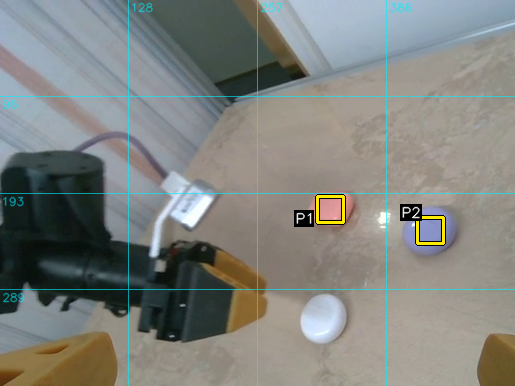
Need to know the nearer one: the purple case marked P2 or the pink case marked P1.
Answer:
The purple case.
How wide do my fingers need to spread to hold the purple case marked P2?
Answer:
2.0 inches.
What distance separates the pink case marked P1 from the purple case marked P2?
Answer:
5.2 inches.
